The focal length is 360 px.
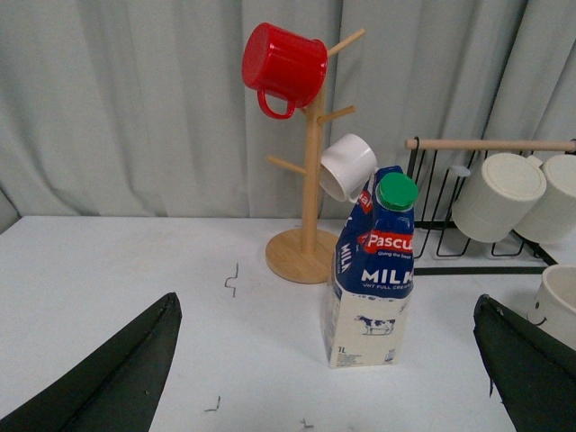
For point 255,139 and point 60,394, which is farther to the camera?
point 255,139

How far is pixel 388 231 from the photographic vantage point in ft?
0.961

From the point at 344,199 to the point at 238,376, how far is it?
0.261 meters

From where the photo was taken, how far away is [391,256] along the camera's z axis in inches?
11.79

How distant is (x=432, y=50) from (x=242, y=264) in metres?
0.395

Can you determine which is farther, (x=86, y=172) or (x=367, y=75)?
(x=86, y=172)

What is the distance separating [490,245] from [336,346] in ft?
1.149

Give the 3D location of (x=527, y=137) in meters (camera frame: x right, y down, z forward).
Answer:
(0.369, -0.130, 0.548)

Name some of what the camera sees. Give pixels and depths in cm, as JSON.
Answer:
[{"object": "milk", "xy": [371, 271], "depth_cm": 30.7}]

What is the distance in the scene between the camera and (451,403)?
13.83 inches

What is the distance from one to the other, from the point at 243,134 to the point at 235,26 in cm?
14.4

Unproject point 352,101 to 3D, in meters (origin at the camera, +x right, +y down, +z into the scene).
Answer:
(0.090, -0.168, 0.500)

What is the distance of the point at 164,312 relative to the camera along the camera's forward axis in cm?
8.9

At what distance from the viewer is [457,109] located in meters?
0.518

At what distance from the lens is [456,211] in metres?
0.496

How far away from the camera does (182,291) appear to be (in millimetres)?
482

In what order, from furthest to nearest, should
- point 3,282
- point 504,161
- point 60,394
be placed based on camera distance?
point 3,282
point 504,161
point 60,394

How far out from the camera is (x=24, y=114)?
51.6 centimetres
